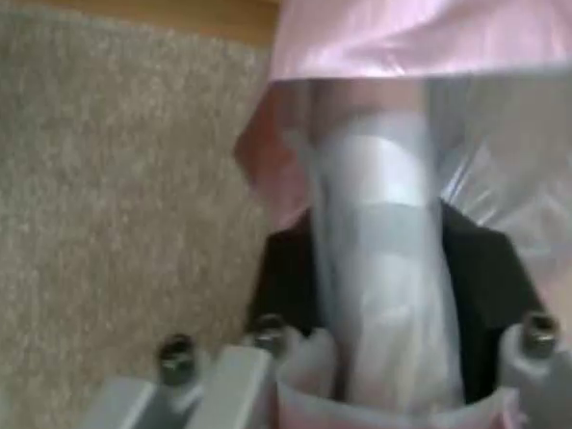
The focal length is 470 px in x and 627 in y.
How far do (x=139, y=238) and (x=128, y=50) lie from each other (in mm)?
123

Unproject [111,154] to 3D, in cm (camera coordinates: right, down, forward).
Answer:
(-12.8, -3.3, 36.5)

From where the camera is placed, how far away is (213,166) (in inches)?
14.89

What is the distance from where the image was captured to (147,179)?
36.4cm

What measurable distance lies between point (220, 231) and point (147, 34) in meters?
0.144

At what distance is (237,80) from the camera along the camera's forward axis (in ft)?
1.340

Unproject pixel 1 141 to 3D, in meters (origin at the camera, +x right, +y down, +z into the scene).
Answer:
(-0.198, -0.038, 0.351)

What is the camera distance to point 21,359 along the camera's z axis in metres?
0.309

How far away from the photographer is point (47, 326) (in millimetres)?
318

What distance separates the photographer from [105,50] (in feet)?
1.283

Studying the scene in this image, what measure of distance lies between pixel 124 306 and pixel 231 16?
7.64 inches

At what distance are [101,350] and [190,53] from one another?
193 mm

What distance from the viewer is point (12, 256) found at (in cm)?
32.7

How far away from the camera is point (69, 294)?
32.8 centimetres

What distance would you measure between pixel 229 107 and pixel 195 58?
0.143ft

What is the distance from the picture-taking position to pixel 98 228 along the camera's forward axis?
345 millimetres

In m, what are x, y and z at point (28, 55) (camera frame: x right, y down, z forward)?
(-0.193, -0.090, 0.376)
